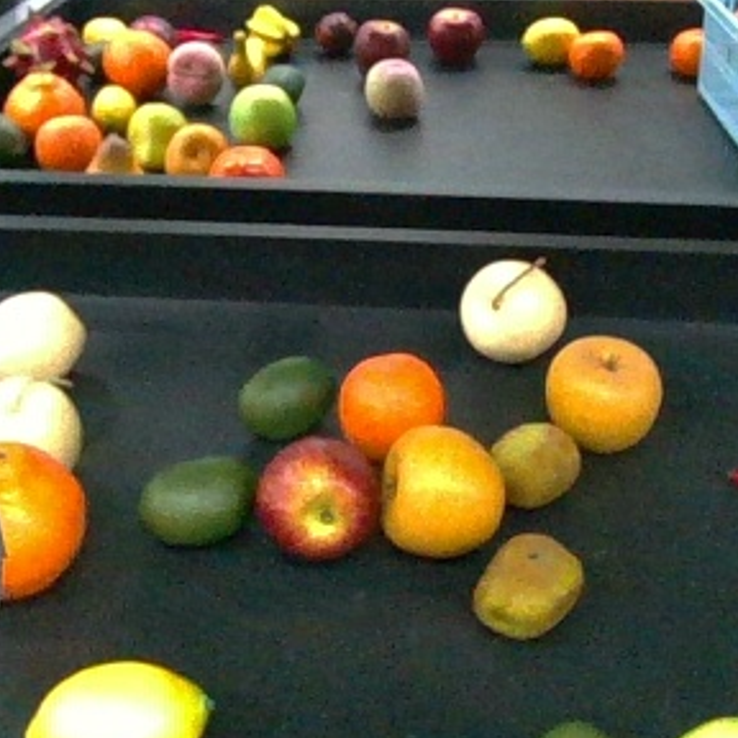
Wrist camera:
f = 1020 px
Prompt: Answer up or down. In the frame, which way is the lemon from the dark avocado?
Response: down

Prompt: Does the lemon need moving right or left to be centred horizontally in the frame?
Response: right

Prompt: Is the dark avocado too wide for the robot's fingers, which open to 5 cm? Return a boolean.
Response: true

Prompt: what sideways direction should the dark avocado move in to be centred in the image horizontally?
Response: right

